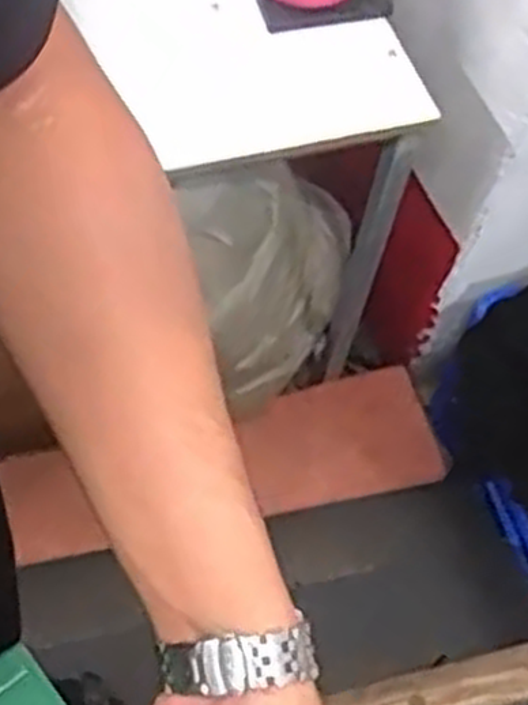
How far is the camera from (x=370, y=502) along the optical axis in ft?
5.501

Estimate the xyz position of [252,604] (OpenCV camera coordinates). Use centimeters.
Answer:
(-0.5, 9.3, 37.3)

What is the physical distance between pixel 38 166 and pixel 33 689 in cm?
21.0

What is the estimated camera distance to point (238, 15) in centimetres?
125.4

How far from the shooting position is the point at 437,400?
1748mm

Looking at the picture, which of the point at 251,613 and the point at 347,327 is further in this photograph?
the point at 347,327

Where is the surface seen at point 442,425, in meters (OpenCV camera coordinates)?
(0.294, 0.122, 1.723)

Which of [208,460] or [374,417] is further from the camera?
[374,417]

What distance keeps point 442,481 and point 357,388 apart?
0.240m

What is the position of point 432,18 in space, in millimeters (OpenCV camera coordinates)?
(225, -452, 1413)

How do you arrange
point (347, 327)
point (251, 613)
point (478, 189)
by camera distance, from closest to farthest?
point (251, 613) < point (478, 189) < point (347, 327)

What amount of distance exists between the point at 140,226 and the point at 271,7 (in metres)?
0.931

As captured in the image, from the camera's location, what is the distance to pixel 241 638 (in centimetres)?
36.4

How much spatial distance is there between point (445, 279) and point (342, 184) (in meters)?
0.252

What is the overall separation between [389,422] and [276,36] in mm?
751

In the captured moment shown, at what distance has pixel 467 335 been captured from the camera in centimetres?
156.6

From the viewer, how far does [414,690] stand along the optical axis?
0.530 m

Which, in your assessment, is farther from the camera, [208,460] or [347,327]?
[347,327]

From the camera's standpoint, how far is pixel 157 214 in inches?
15.22

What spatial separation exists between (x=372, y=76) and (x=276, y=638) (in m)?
0.971

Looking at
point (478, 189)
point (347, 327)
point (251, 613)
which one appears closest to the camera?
point (251, 613)

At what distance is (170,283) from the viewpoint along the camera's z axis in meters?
0.380

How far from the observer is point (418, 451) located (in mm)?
1708
